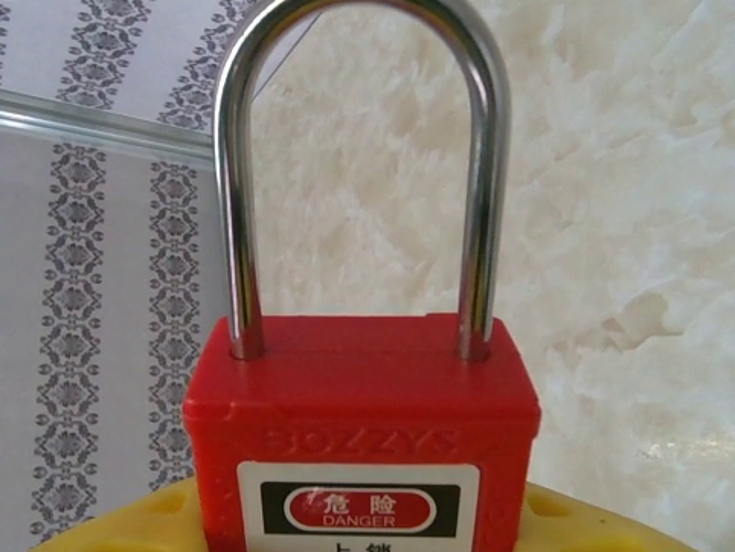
How much distance separates the camera from the red padlock seen at 362,426 (inches)? A rough figure will do. Just the number.
3
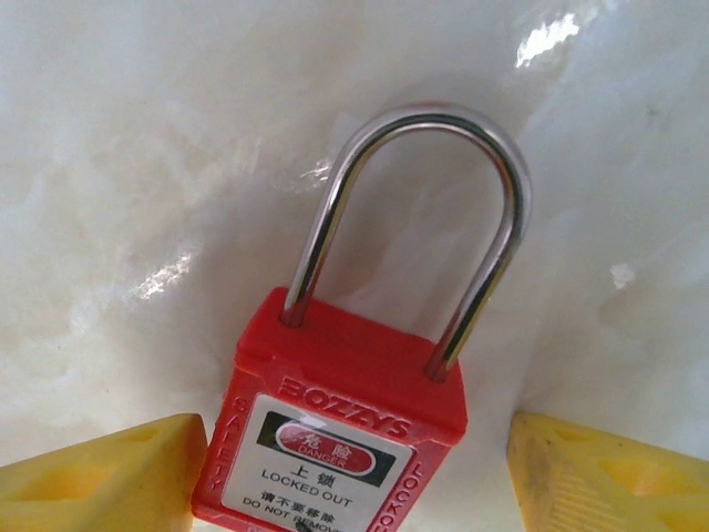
How much distance separates the camera from the point at 675,343 (inches)? A rough figure will do. Just the number.
3
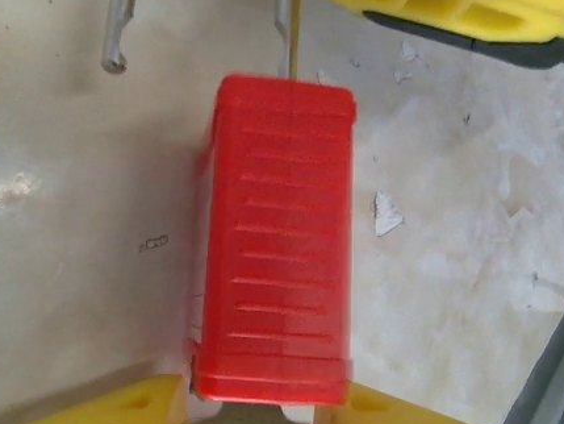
How much distance separates the camera from the point at 505,179 (inches)? A rough figure will do. Just the number.
9
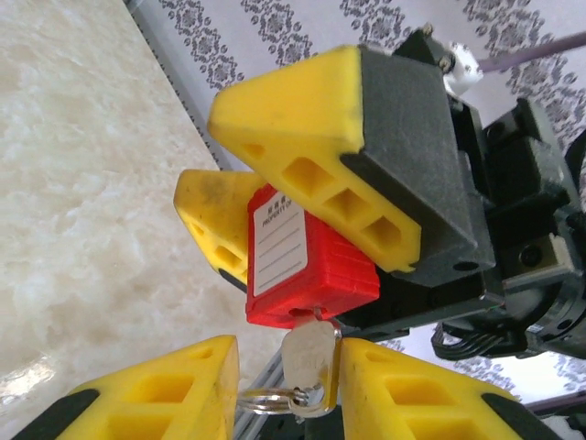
How much distance separates the camera from the key seen at 309,354 (inches)? A rough figure will do. Just the number.
4
